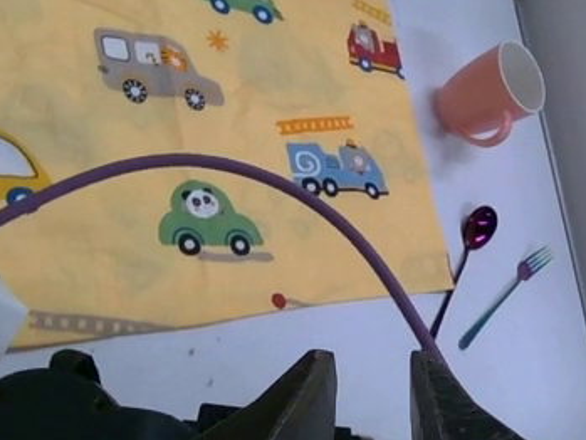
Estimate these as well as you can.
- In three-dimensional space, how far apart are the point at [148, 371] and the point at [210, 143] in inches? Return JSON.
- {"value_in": 7.4}
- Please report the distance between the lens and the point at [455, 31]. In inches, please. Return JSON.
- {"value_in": 32.3}
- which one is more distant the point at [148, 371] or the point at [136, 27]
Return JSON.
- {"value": "point at [136, 27]"}
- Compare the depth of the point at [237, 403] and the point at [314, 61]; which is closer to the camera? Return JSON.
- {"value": "point at [237, 403]"}
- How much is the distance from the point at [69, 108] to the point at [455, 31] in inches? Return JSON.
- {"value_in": 20.0}
